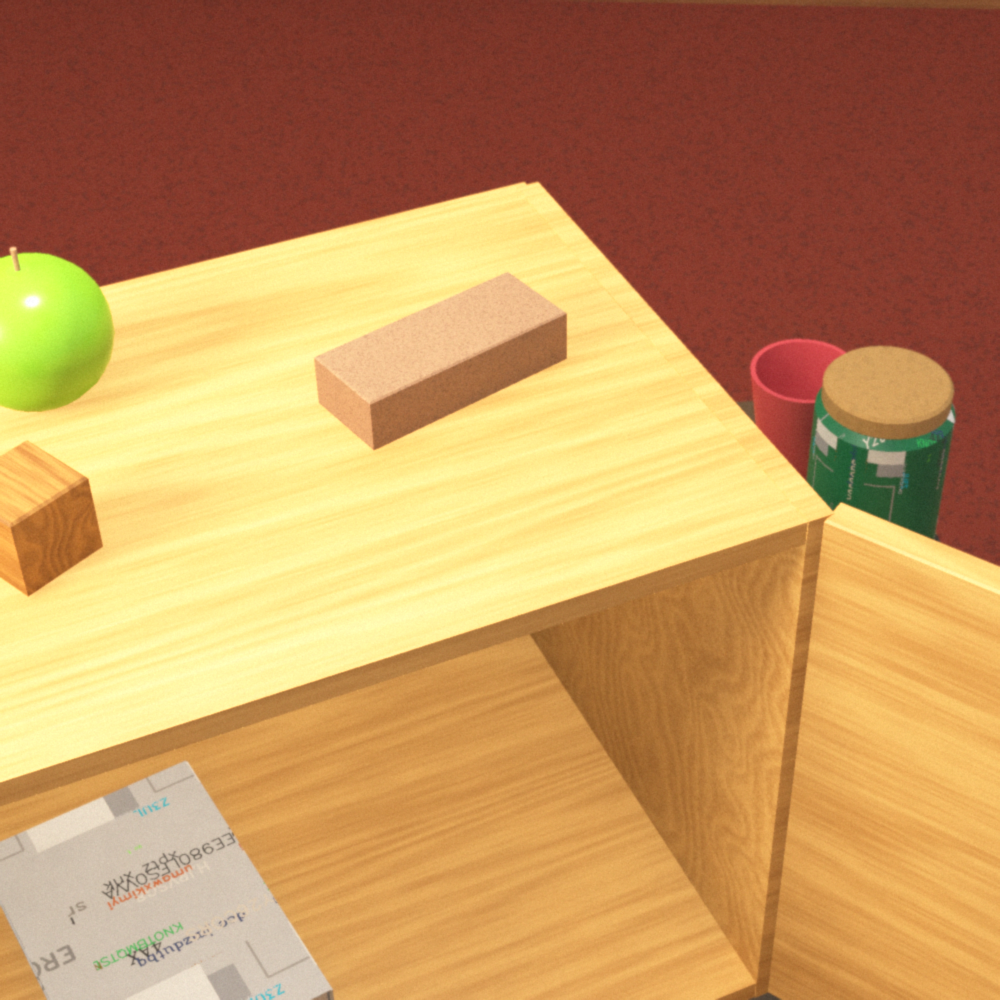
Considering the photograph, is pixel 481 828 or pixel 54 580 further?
pixel 481 828

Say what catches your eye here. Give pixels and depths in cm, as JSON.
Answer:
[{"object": "block", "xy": [43, 518], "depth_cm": 69.0}]

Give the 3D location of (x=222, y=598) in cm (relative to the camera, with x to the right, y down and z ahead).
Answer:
(-10.4, 3.7, 70.0)

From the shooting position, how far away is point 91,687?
2.185 feet

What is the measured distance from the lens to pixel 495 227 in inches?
35.22

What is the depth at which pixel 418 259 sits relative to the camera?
0.875m

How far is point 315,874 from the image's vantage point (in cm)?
97.9

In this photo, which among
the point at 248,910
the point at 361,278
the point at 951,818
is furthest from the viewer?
the point at 248,910

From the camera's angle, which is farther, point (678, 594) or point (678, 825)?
point (678, 825)

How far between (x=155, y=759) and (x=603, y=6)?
8.931 ft

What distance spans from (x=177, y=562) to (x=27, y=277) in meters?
0.140

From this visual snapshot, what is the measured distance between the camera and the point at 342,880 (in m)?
0.976

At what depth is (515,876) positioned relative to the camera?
975 mm

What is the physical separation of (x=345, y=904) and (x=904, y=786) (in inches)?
12.65

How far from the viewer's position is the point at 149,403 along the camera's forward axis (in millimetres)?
794

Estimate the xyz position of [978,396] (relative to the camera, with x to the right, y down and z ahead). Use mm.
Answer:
(660, -143, 2567)

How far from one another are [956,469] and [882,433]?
1422 mm

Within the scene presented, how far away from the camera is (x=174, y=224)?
2955 millimetres
